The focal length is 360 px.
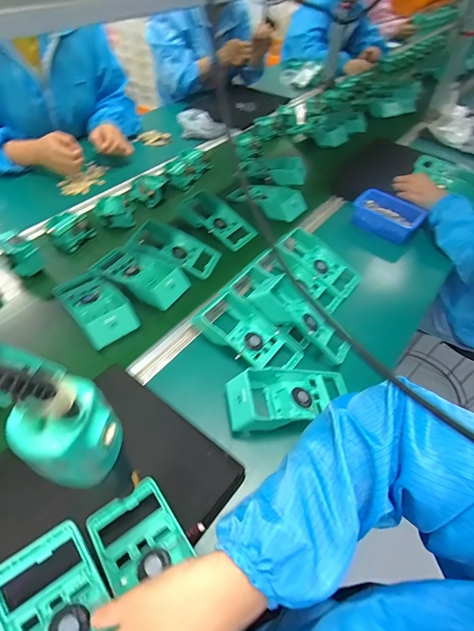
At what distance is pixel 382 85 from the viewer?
1.46 metres

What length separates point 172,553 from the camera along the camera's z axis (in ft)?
1.22

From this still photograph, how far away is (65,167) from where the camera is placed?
0.89 meters

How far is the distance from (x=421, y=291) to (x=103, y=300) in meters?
0.75

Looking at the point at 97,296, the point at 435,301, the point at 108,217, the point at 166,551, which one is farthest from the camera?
the point at 435,301

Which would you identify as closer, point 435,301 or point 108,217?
point 108,217

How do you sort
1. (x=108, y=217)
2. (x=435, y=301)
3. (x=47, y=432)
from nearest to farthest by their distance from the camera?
(x=47, y=432), (x=108, y=217), (x=435, y=301)

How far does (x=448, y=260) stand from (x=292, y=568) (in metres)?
0.75

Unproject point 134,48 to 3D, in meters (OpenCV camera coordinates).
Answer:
(-0.510, -1.329, 1.772)

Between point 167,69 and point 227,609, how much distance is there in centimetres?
156.9

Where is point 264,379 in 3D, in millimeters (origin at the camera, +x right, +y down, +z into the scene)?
(42, 100, 552)

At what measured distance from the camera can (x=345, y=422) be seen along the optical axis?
1.087 ft

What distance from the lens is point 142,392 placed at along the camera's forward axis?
51.5 centimetres

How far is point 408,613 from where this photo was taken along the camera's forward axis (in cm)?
24.8

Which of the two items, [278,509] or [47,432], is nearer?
[47,432]

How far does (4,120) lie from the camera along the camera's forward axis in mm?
935

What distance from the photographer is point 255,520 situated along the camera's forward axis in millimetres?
288

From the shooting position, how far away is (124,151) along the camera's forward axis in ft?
3.09

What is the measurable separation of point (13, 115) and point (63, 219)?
0.42 m

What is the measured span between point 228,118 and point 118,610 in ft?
4.52

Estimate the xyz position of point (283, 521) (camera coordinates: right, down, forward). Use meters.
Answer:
(0.036, 0.161, 0.279)

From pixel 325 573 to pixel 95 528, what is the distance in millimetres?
246

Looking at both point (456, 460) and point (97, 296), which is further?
point (97, 296)
